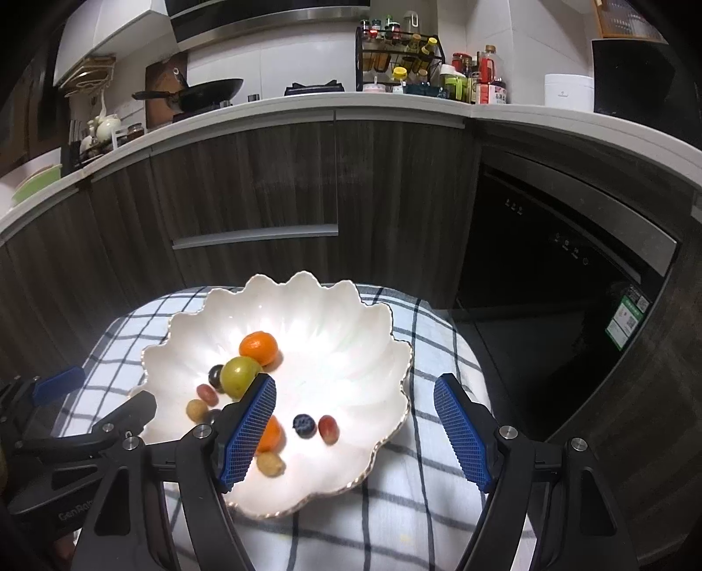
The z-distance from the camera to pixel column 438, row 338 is 0.334m.
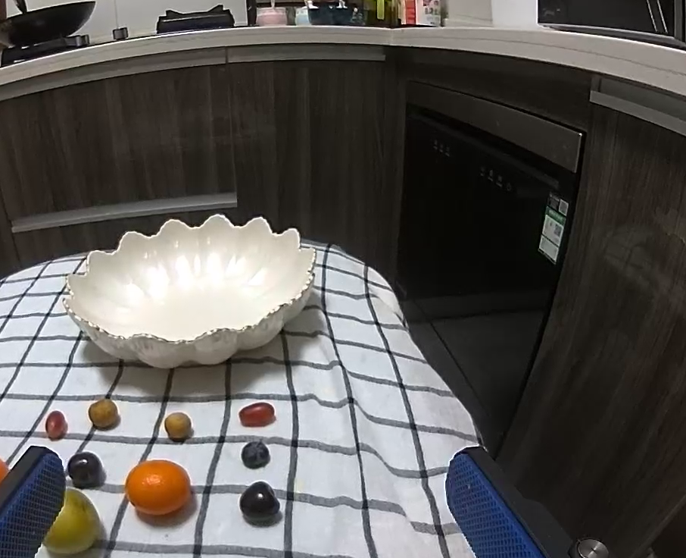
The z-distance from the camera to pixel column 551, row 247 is 0.585m.
